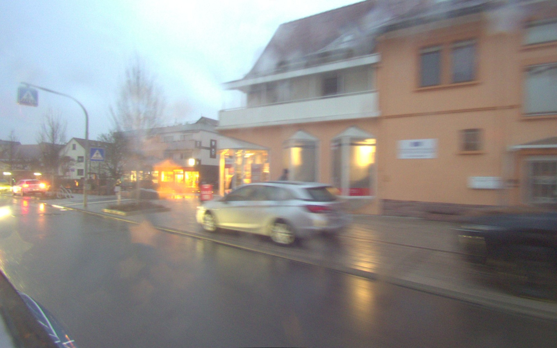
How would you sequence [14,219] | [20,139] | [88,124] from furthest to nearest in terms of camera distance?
[20,139] → [88,124] → [14,219]

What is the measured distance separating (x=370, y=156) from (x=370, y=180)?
91 centimetres

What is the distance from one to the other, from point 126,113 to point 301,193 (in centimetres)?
1075

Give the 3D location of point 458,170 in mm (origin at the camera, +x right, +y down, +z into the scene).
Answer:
(6453, -89, 10140)

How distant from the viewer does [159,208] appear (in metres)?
13.3

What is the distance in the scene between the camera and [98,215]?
500 inches

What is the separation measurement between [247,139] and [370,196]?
261 inches

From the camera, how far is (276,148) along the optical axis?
45.4ft

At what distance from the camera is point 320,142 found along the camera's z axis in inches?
501

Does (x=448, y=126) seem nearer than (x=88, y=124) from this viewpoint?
Yes

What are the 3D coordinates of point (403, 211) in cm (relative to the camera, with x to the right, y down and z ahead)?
(490, 144, 1099)

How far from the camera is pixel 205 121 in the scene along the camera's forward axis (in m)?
51.9

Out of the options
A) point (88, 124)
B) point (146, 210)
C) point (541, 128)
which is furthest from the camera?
point (88, 124)

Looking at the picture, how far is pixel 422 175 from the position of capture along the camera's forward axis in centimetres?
1070

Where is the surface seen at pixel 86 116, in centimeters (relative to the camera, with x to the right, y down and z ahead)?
(-1036, -305, 1594)

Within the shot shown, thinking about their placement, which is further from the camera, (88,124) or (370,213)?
(88,124)

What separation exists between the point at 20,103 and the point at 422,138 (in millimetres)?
17960

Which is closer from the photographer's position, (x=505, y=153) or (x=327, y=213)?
(x=327, y=213)

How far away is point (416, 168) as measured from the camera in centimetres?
1082

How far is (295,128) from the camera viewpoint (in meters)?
13.4

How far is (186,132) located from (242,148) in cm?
3547

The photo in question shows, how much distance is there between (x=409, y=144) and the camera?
1093cm

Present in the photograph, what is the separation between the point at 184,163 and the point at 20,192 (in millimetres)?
20896
